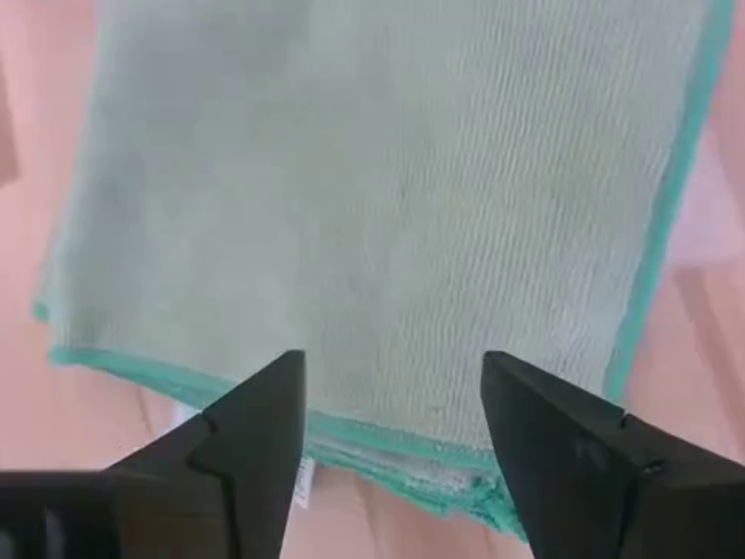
Left/right offset of the teal edging at (714, 39) with respect to the end effector, in metres? A rough figure will do. Answer: right by 0.10 m
Follow the gripper's pointing line: does it get within 0.018 m of the towel at (381, 171)? Yes or no? Answer: no
Which vertical way does the arm shift, in its camera's picture, to aim straight at the teal edging at (714, 39)? Answer: up
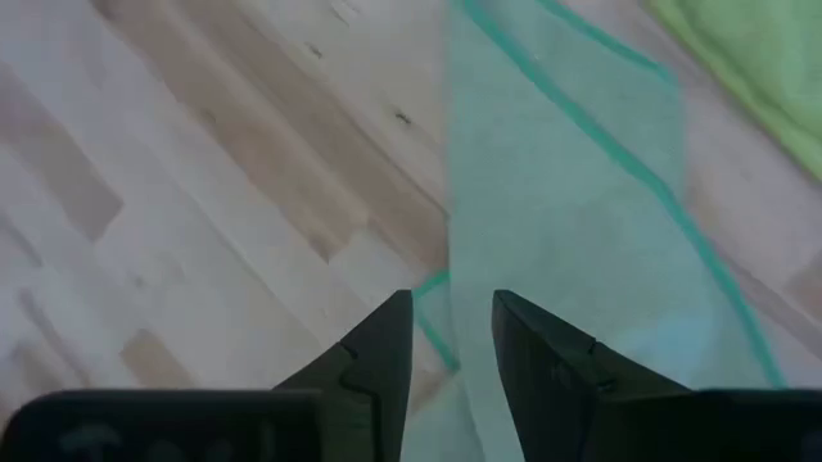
Left/right offset of the sage green towel at (754, 37) with respect to the end effector, in metres? A rough figure will do. Answer: right by 0.16 m
Which vertical way does the arm shift, in its camera's picture, to aim straight at the sage green towel at (754, 37)? Answer: up
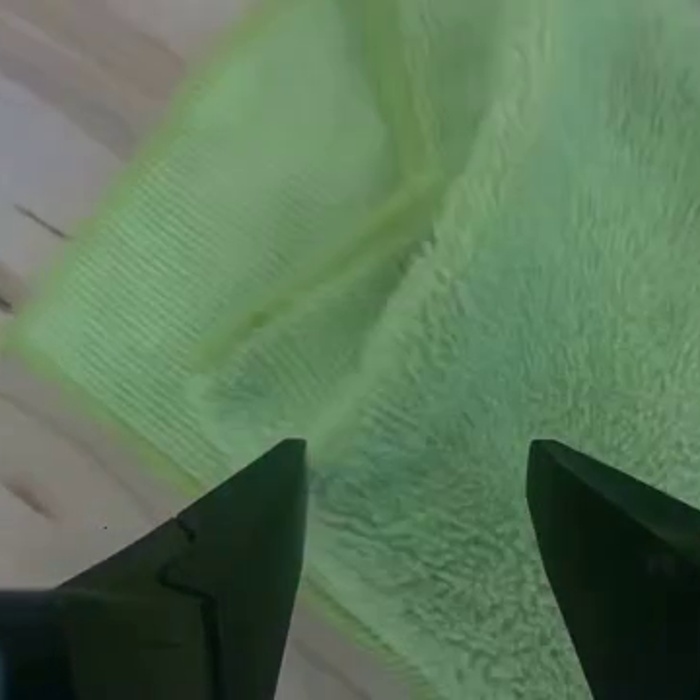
Which vertical way does the arm shift, in its camera's picture, to aim straight at the lime green towel at (492, 224)? Answer: up
